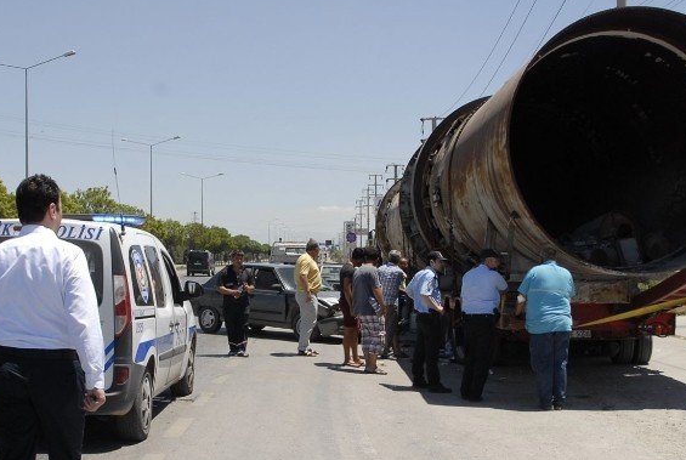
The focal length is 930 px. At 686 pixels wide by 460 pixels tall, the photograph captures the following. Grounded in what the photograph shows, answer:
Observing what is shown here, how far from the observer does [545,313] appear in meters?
9.75

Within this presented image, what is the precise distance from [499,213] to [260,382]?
363 cm

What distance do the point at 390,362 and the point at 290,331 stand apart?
5764 mm

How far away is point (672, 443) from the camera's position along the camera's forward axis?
7994mm

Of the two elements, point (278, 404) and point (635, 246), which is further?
point (635, 246)

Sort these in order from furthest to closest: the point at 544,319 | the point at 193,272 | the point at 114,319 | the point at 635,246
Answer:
the point at 193,272, the point at 635,246, the point at 544,319, the point at 114,319

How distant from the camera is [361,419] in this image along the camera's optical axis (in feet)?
29.8

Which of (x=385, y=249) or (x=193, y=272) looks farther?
(x=193, y=272)

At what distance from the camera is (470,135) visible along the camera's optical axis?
12134mm

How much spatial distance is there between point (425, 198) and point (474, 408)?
6.08m

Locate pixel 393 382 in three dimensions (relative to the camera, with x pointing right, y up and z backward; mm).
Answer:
(652, -1966, -11964)

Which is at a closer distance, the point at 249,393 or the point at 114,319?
the point at 114,319

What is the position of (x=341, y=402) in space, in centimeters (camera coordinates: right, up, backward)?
(-1, -189, -1017)

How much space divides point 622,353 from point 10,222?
8.92 metres

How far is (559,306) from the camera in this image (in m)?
9.78

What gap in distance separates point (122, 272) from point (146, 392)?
45.2 inches

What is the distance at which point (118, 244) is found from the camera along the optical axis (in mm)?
7426

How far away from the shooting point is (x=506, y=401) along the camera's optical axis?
10.5m

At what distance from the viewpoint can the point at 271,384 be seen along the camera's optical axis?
11556mm

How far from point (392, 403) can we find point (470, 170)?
3216 millimetres

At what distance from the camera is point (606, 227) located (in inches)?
489

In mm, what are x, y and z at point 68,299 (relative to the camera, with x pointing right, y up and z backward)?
(-1263, -318, -4215)

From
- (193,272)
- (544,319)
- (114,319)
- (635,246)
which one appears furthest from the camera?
(193,272)
